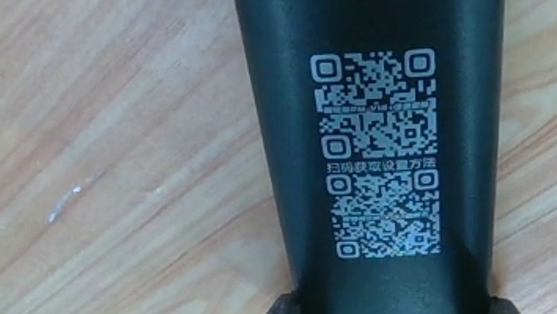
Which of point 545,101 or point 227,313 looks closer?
point 545,101

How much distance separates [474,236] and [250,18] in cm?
5.4

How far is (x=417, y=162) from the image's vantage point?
11.2 cm

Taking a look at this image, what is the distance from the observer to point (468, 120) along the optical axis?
0.11 meters

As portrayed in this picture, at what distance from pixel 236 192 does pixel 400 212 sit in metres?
0.04

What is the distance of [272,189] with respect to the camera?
0.13 meters

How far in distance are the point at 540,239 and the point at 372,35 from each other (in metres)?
0.06

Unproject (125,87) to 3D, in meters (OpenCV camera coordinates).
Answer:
(-0.026, -0.012, 0.128)

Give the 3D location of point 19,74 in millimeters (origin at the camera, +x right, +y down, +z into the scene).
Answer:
(-44, -14, 130)

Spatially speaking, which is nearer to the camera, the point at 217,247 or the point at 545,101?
the point at 545,101

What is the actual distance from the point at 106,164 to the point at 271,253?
0.04m

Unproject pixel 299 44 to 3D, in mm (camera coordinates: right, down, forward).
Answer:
(4, -17, 105)

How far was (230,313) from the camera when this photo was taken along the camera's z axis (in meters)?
0.16

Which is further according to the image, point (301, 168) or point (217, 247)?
point (217, 247)

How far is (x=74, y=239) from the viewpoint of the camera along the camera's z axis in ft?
0.49

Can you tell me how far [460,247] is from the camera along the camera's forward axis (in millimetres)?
121

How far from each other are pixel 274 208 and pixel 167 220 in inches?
0.89

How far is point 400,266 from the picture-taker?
0.12 metres

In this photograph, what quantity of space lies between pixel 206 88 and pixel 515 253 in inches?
2.73

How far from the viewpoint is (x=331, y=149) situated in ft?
0.37

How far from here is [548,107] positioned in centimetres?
11.6
